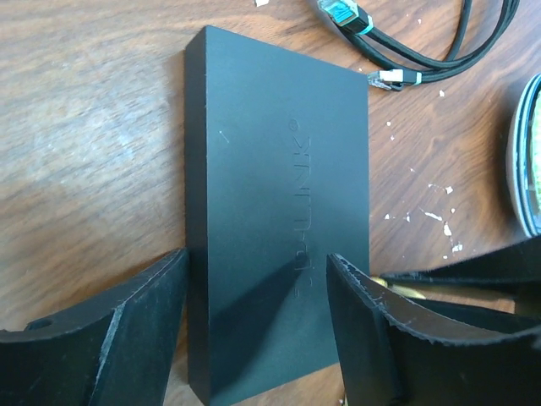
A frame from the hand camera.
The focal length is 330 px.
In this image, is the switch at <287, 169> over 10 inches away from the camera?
No.
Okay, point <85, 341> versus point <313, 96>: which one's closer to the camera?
Point <85, 341>.
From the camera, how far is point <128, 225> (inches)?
5.5 inches.
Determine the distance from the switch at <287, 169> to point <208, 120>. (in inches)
1.6 inches.
